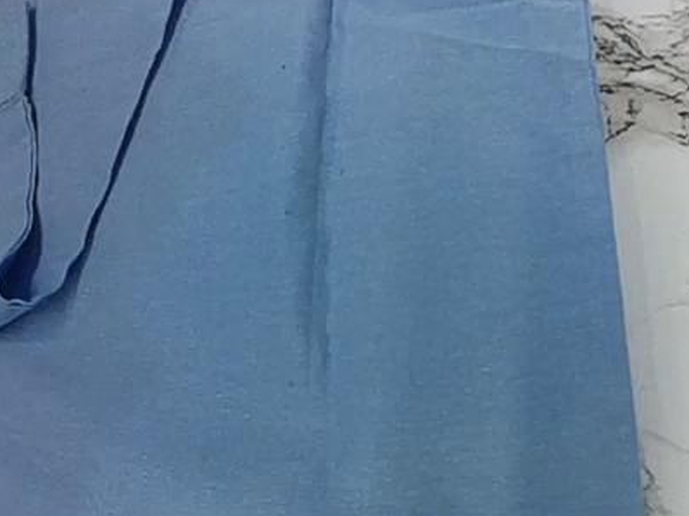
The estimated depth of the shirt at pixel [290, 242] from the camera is 7.7 in.
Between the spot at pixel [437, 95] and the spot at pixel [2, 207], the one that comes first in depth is the spot at pixel [437, 95].
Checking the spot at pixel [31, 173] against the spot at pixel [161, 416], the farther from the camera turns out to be the spot at pixel [31, 173].
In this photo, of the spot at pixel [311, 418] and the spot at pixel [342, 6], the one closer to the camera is the spot at pixel [311, 418].
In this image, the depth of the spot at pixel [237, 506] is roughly 7.2 in.
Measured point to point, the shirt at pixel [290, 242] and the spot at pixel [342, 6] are 3.6 in apart.
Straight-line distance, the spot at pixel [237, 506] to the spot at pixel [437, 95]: 5.9 in.
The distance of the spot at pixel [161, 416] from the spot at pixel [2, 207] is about 5.1 in.
